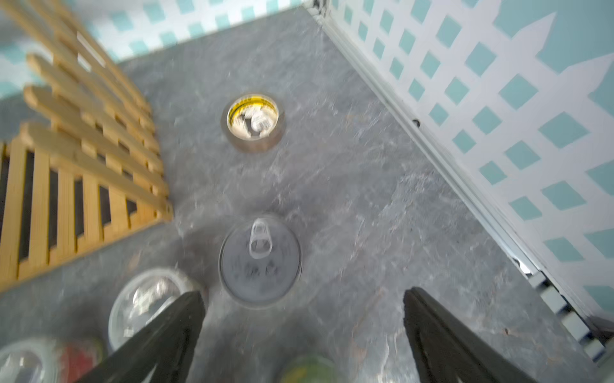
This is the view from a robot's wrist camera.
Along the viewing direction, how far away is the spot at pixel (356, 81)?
39.9 cm.

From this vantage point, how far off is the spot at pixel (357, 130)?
35.4 cm.

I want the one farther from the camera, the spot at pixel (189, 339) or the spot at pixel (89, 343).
The spot at pixel (89, 343).

